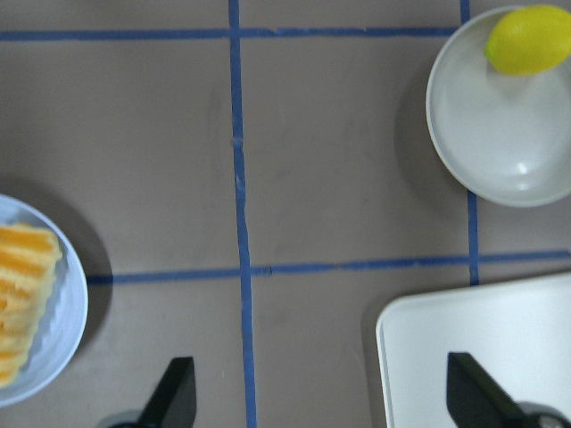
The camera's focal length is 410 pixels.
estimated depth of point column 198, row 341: 41 centimeters
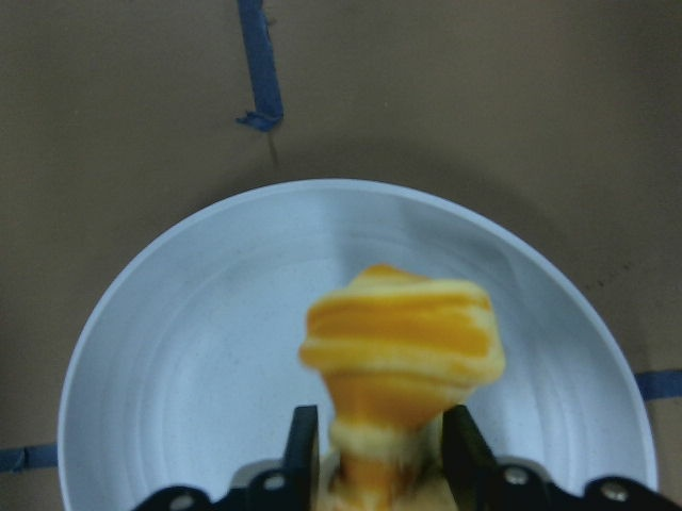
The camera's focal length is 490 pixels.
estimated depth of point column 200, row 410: 19 centimeters
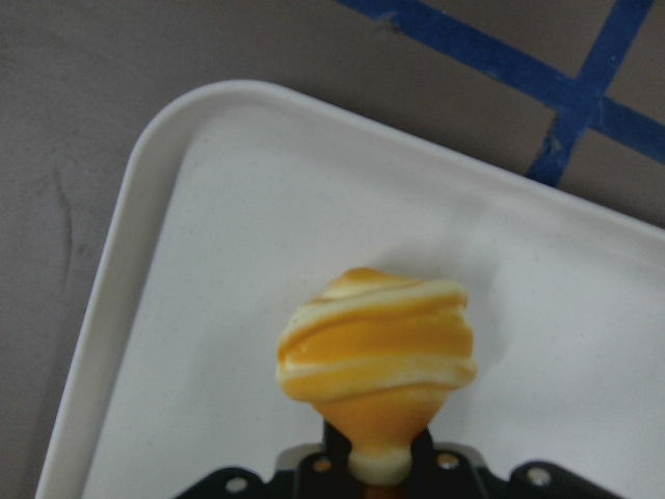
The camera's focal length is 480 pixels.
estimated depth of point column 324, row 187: 15 centimeters
